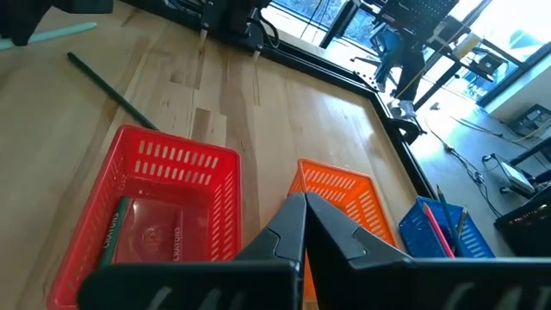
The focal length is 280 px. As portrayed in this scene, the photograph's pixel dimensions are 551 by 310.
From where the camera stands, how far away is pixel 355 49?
3.446 meters

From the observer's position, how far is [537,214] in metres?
2.191

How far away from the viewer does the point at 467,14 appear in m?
3.444

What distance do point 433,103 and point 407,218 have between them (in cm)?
373.7

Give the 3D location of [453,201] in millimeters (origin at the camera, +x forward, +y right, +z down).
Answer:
(2316, 1435, 386)

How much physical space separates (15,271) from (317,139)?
39.1 cm

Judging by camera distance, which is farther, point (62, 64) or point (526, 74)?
point (526, 74)

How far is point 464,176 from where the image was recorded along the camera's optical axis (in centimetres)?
273.4

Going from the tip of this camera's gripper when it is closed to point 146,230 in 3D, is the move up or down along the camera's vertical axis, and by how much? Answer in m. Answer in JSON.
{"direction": "down", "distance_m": 0.049}

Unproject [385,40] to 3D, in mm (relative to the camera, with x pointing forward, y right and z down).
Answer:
(2963, 1106, -1229)

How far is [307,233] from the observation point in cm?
8.8

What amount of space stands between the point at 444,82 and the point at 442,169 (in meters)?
0.975

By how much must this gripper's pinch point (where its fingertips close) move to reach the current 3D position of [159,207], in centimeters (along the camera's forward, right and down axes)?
(16.0, -12.9, 3.2)

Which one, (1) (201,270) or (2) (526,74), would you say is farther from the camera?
(2) (526,74)

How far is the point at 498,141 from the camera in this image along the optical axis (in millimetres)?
4046

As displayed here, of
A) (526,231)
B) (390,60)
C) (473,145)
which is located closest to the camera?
(526,231)

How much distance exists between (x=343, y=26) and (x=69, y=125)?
2720 mm

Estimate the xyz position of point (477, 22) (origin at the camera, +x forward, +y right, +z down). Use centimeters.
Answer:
(389.5, 276.1, -188.0)

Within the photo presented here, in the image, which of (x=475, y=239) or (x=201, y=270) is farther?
(x=475, y=239)

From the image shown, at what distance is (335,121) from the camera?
0.544 metres

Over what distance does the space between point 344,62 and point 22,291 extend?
729 mm

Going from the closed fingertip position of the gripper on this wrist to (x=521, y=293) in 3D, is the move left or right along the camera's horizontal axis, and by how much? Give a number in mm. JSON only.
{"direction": "right", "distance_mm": 20}

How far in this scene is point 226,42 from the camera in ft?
1.800

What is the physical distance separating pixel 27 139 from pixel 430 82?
370.0 cm

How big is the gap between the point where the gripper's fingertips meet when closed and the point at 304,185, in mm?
194

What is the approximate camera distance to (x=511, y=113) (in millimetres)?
4614

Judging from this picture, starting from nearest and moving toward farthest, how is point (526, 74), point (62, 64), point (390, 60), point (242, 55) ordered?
point (62, 64) → point (242, 55) → point (390, 60) → point (526, 74)
